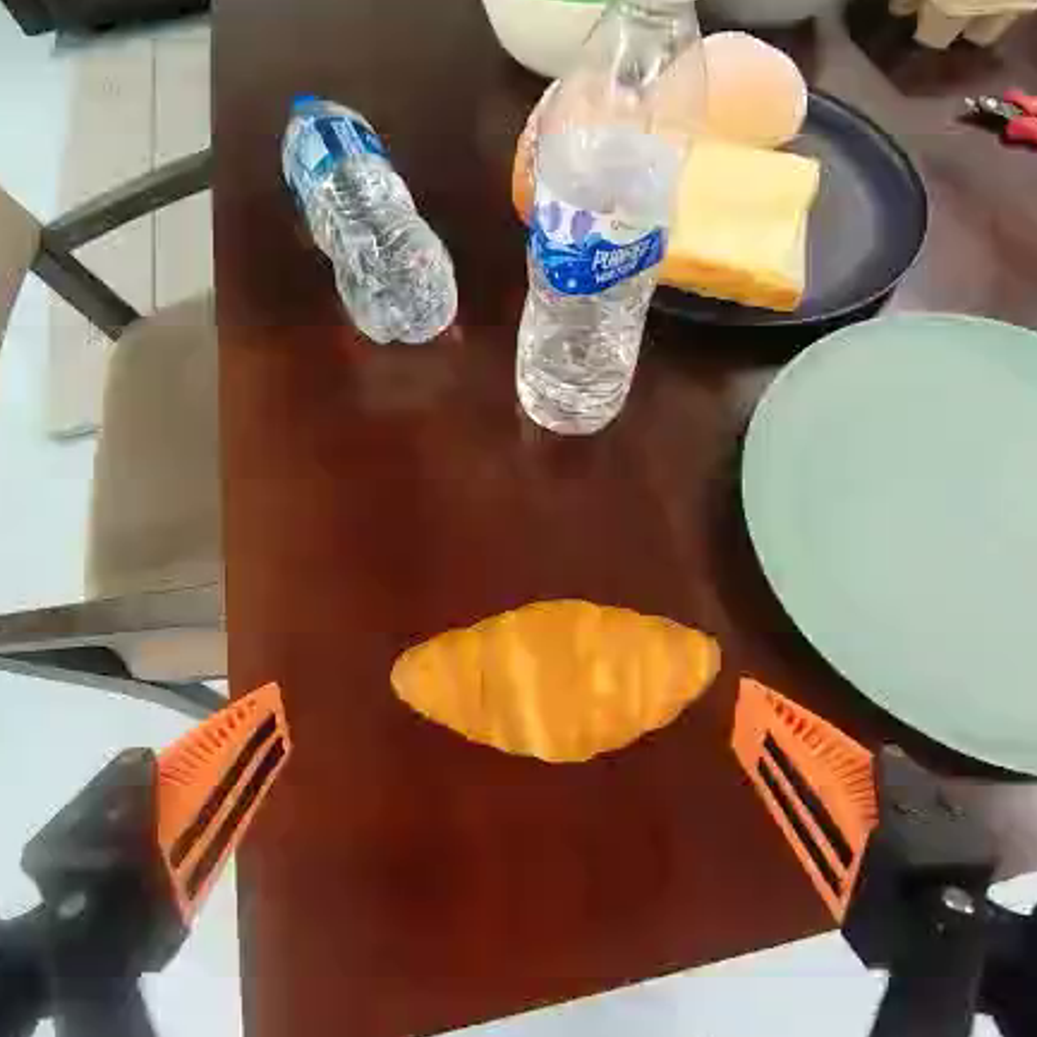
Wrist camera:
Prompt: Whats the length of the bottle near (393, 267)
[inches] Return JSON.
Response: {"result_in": 6.6}

